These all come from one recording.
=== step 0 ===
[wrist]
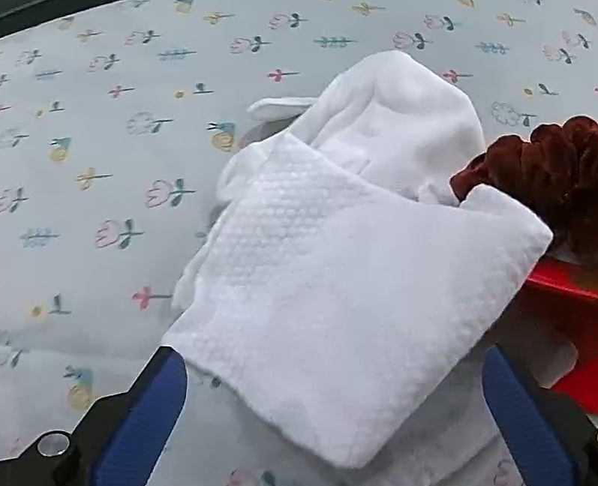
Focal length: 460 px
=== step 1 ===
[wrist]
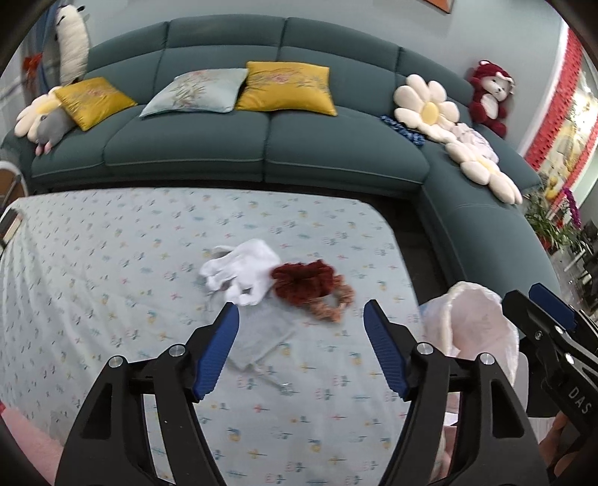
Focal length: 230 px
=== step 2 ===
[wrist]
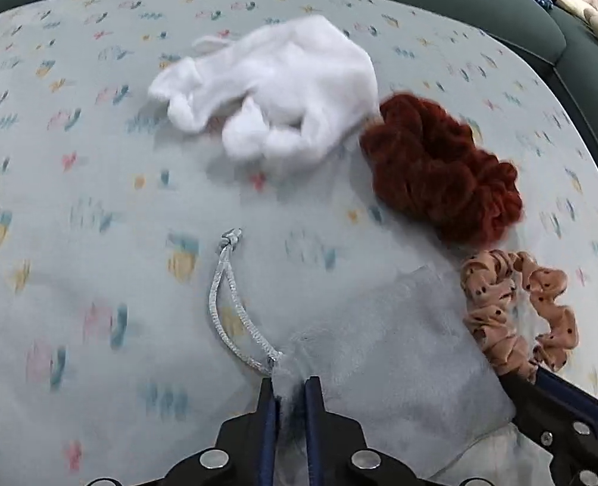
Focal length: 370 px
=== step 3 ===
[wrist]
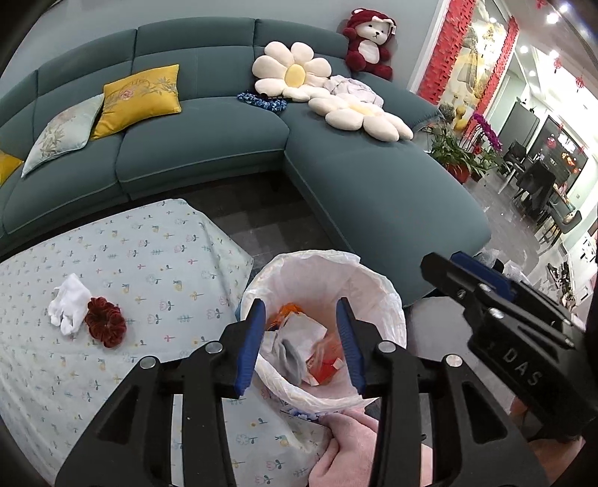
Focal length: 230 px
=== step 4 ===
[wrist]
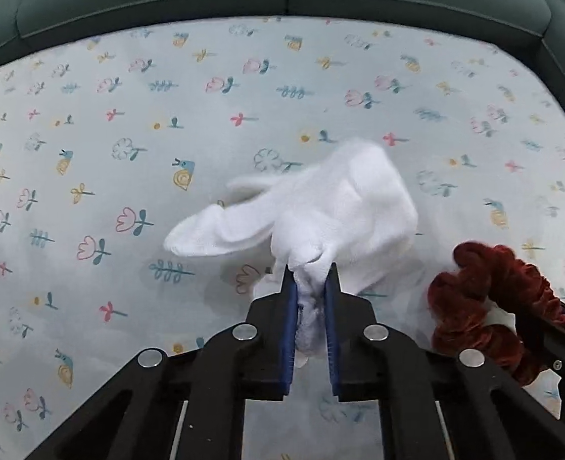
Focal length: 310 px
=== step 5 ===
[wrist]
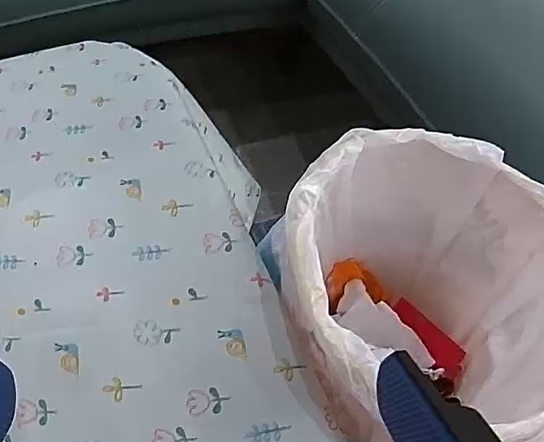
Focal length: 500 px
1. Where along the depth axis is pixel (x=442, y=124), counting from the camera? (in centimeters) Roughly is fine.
The estimated depth of pixel (x=442, y=124) from the camera is 66 cm.
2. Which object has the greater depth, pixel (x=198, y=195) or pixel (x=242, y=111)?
Of pixel (x=198, y=195) and pixel (x=242, y=111), the one sitting further away is pixel (x=242, y=111).
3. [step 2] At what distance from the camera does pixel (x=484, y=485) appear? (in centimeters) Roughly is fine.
The distance from the camera to pixel (x=484, y=485) is 6 cm.
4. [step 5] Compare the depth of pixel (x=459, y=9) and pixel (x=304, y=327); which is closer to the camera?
Of pixel (x=459, y=9) and pixel (x=304, y=327), the one in front from the camera's view is pixel (x=304, y=327).
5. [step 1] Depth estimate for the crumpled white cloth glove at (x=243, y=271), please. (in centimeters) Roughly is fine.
The camera depth at the crumpled white cloth glove at (x=243, y=271) is 32 cm.
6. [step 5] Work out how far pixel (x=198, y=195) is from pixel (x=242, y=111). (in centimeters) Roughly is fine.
A string stretched from pixel (x=198, y=195) to pixel (x=242, y=111) would measure 78 cm.
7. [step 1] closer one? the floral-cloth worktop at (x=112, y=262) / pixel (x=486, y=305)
In the comparison between the floral-cloth worktop at (x=112, y=262) and pixel (x=486, y=305), the closer to the camera is the floral-cloth worktop at (x=112, y=262).
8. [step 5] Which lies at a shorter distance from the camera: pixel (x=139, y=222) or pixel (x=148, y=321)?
Looking at pixel (x=139, y=222) and pixel (x=148, y=321), the camera sits closer to pixel (x=148, y=321).
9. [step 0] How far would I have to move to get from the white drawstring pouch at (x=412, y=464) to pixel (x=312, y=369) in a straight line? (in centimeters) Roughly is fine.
The actual distance between the white drawstring pouch at (x=412, y=464) and pixel (x=312, y=369) is close to 5 cm.
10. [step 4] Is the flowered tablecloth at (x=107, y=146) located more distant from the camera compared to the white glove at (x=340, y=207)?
Yes.
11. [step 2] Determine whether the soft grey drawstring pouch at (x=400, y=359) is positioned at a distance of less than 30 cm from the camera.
Yes.
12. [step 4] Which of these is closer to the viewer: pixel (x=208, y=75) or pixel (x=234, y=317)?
For pixel (x=208, y=75) versus pixel (x=234, y=317), closer to the camera is pixel (x=234, y=317).
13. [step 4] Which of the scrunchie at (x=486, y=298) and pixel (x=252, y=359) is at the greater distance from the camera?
Looking at the scrunchie at (x=486, y=298) and pixel (x=252, y=359), the one further back is the scrunchie at (x=486, y=298).
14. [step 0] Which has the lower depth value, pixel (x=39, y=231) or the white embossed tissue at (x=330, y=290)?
For pixel (x=39, y=231) versus the white embossed tissue at (x=330, y=290), closer to the camera is the white embossed tissue at (x=330, y=290).
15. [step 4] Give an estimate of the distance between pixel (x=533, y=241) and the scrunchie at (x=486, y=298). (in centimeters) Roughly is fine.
A string stretched from pixel (x=533, y=241) to the scrunchie at (x=486, y=298) would measure 7 cm.
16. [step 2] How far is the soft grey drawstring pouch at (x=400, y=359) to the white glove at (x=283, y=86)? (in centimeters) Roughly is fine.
Measured point to point, the soft grey drawstring pouch at (x=400, y=359) and the white glove at (x=283, y=86) are 13 cm apart.
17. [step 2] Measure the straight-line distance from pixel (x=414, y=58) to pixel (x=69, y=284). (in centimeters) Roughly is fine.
Between pixel (x=414, y=58) and pixel (x=69, y=284), the distance is 27 cm.
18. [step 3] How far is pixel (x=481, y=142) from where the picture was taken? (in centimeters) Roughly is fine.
Relative to the camera, pixel (x=481, y=142) sits at a depth of 166 cm.
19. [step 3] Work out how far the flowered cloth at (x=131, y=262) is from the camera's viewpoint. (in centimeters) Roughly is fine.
Along the camera's viewing axis, the flowered cloth at (x=131, y=262) is 32 cm out.
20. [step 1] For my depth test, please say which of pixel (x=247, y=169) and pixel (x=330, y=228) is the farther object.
When pixel (x=247, y=169) and pixel (x=330, y=228) are compared by camera distance, the farther is pixel (x=247, y=169).
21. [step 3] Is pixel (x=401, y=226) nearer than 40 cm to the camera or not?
No.
